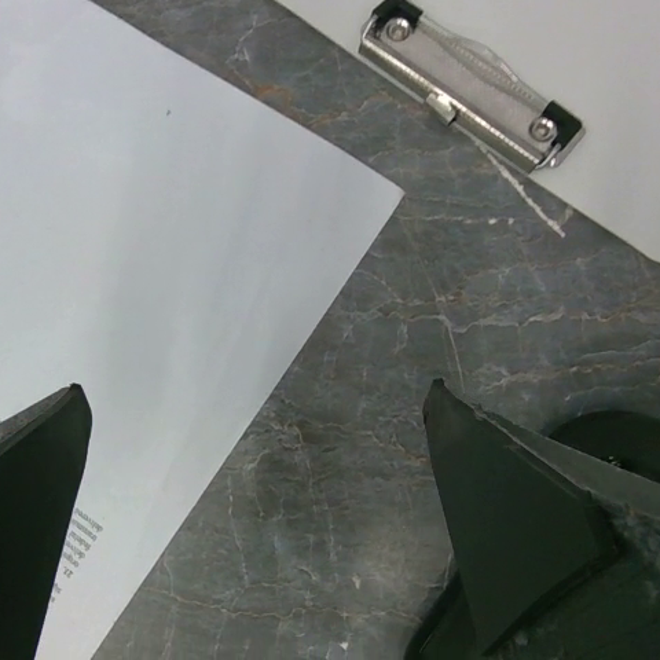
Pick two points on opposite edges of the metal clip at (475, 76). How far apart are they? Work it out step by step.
Actual span: about 3.6 cm
Opposite edges: (441, 120), (494, 53)
Span in the image = sqrt((494 - 441)^2 + (120 - 53)^2) = 85 px
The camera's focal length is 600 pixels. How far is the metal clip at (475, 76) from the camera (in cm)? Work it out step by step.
Distance = focal length * actual span / span in the image = 600 * 3.6 / 85 = 25.4 cm
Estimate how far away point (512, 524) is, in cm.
9.9
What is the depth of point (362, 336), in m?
0.237
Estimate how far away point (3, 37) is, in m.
0.274
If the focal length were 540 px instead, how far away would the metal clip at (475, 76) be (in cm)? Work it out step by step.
Distance = focal length * actual span / span in the image = 540 * 3.6 / 85 = 22.9 cm
